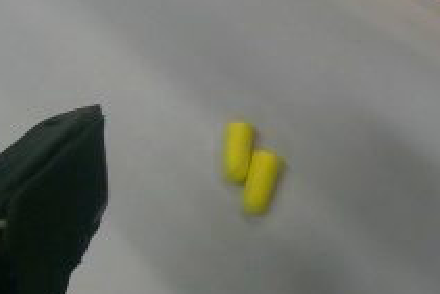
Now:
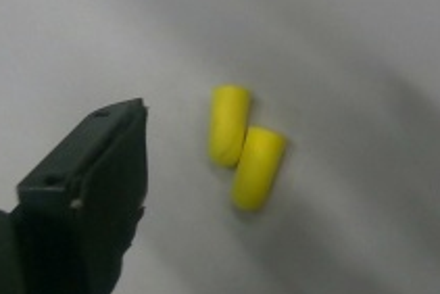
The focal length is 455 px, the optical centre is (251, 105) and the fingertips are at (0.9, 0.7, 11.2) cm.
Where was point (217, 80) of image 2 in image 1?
[228, 120]
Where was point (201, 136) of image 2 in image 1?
[217, 161]
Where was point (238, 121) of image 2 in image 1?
[245, 149]
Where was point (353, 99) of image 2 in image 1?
[334, 131]
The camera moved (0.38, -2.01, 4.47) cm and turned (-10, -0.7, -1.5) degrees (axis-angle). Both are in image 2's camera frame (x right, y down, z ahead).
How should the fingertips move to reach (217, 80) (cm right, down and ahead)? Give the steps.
Match in image 1: (228, 120)
Lens distortion: small
Corrected for the turn = (228, 120) rotated by (10, 0.7, 1.5) degrees = (234, 40)
Disparity in y = 40 - 80 = -40 px
Pixels from centre = 40 - 105 = -65 px
Depth = (focal length · move down - pixels from centre · move ahead) / disparity = (455 · (-2.01) - (-65) · 4.47) / (-40) = (-914.55 - (-290.55)) / (-40) = -624 / (-40) = 15.6 cm
Right of the camera = (x - centre x) · depth / focal length = (217 - 251) · 15.6 / 455 = -1.2 cm
Down from the camera = (y - centre y) · depth / focal length = (80 - 105) · 15.6 / 455 = -0.9 cm
Offset = (right, down, depth) - fingertips = (-1.2, -0.9, 15.6) - (0.9, 0.7, 11.2) = (-2.1, -1.6, 4.4) cm
Between the fingers? no
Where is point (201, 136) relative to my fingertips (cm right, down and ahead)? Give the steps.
Match in image 1: (217, 161)
Lens distortion: small
Corrected for the turn = (217, 161) rotated by (10, 0.7, 1.5) degrees = (222, 80)
Disparity in y = 80 - 136 = -56 px
Pixels from centre = 80 - 105 = -25 px
Depth = (focal length · move down - pixels from centre · move ahead) / disparity = (455 · (-2.01) - (-25) · 4.47) / (-56) = (-914.55 - (-111.75)) / (-56) = -802.8 / (-56) = 14.3 cm
Right of the camera = (x - centre x) · depth / focal length = (201 - 251) · 14.3 / 455 = -1.6 cm
Down from the camera = (y - centre y) · depth / focal length = (136 - 105) · 14.3 / 455 = 1.0 cm
Offset = (right, down, depth) - fingertips = (-1.6, 1.0, 14.3) - (0.9, 0.7, 11.2) = (-2.5, 0.3, 3.1) cm
Between the fingers? no
